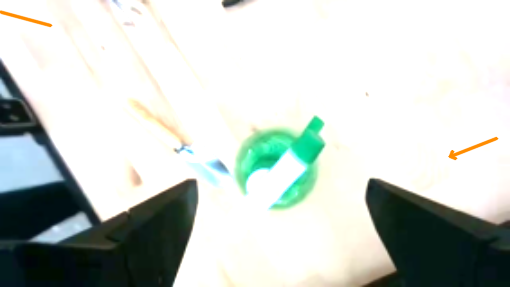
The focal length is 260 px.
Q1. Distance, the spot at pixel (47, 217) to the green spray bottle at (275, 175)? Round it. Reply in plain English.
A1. A string stretched from the spot at pixel (47, 217) to the green spray bottle at (275, 175) would measure 16 inches.

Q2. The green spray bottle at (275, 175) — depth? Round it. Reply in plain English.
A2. Measured from the camera, the green spray bottle at (275, 175) is 7 inches away.

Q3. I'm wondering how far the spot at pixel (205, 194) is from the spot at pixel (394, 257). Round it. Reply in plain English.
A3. A string stretched from the spot at pixel (394, 257) to the spot at pixel (205, 194) would measure 11 inches.

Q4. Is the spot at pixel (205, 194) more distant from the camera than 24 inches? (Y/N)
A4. N

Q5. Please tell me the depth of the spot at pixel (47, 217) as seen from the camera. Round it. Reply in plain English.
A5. The depth at the spot at pixel (47, 217) is 15 inches.

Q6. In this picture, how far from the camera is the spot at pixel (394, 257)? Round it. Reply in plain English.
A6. The camera is separated from the spot at pixel (394, 257) by 3 inches.

